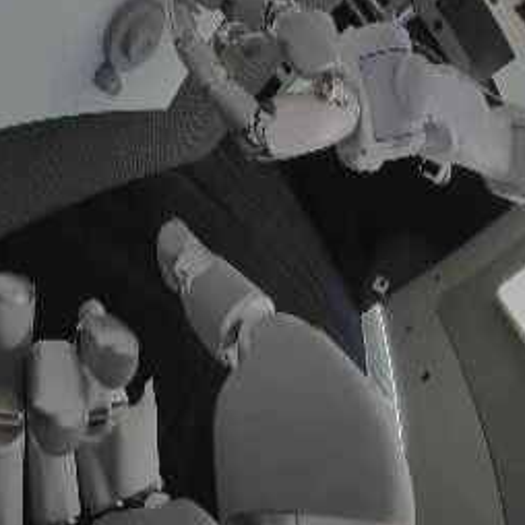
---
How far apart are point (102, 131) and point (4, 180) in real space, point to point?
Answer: ~123 mm
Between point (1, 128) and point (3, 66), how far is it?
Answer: ~51 mm
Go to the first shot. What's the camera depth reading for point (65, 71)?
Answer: ~165 mm
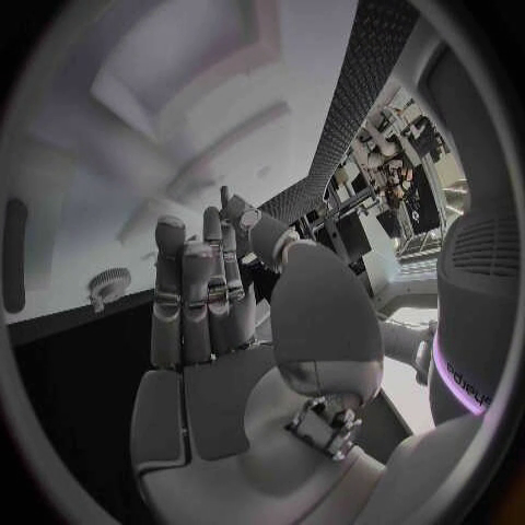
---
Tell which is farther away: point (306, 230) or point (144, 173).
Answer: point (306, 230)
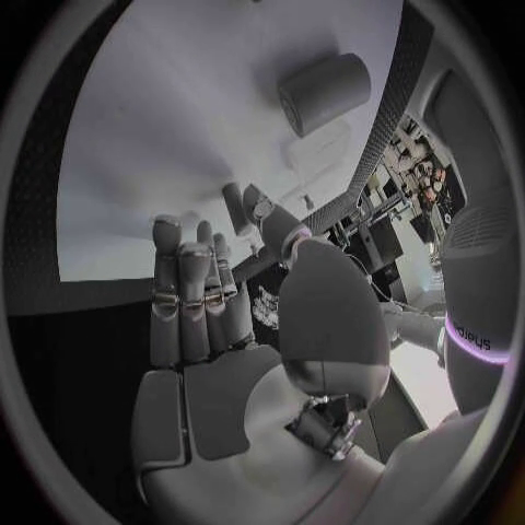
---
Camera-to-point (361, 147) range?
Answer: ~169 mm
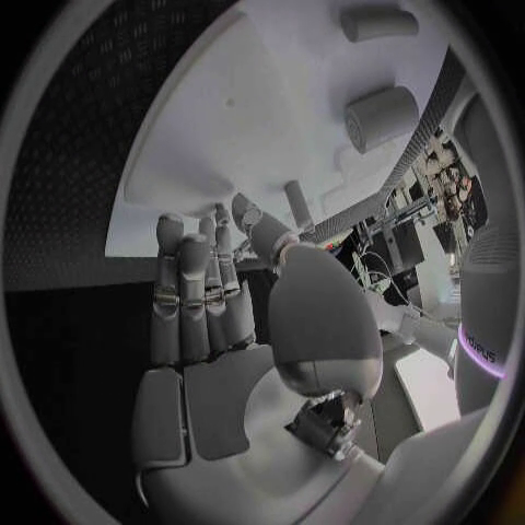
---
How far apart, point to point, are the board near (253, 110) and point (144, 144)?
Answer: ~60 mm
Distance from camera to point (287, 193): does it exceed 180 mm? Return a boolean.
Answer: false
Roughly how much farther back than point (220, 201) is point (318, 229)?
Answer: ~284 mm
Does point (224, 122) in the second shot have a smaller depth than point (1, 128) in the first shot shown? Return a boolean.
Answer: true
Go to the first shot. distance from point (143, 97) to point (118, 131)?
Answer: ~47 mm
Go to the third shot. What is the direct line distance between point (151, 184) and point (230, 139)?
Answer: ~62 mm
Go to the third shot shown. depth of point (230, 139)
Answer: ~93 mm
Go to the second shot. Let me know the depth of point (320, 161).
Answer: ~214 mm
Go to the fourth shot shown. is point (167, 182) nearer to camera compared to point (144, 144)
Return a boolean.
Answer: false
